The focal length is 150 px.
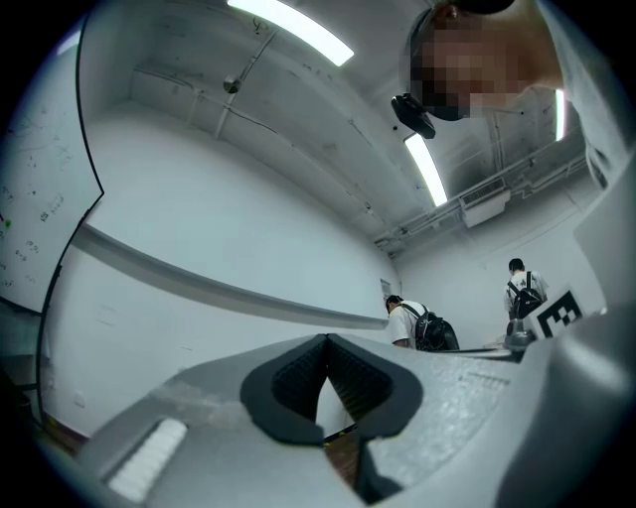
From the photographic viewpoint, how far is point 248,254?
1.153m

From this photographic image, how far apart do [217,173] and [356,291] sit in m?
2.109

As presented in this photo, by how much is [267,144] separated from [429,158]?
1900 millimetres

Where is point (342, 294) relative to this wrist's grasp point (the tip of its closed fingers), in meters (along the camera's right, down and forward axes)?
(0.238, 0.383, 1.622)

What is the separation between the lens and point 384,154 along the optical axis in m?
1.746

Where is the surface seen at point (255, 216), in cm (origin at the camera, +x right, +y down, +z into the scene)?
(-62.8, -39.0, 134.3)

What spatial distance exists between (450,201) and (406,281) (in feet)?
5.992

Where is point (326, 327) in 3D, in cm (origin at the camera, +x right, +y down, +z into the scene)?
(5.5, 78.8, 157.9)

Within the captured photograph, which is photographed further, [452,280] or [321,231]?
[452,280]

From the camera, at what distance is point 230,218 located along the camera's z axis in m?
1.145

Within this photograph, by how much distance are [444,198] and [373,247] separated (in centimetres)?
153.2

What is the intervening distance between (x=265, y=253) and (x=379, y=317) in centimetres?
183.3

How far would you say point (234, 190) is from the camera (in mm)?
1274

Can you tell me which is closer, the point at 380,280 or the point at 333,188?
the point at 333,188

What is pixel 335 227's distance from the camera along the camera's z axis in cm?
223.1

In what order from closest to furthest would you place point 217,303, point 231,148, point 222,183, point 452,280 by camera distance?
point 217,303, point 222,183, point 231,148, point 452,280

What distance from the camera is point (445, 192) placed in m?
1.618

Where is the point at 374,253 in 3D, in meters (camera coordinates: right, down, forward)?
(1.022, -0.076, 2.820)

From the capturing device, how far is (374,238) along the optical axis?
289.4 centimetres

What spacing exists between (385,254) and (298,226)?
7.494ft

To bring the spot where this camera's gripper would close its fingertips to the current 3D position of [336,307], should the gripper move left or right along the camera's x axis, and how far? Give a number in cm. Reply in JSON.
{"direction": "right", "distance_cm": 15.4}

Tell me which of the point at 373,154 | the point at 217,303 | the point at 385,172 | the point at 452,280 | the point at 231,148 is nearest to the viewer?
the point at 217,303

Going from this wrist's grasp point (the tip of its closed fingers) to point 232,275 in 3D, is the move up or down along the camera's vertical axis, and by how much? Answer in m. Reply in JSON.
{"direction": "down", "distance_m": 0.078}

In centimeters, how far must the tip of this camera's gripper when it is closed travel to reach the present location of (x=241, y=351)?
122.2

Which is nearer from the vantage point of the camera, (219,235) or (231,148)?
(219,235)

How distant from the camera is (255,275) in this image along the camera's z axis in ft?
3.694

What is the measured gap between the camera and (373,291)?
223.7 cm
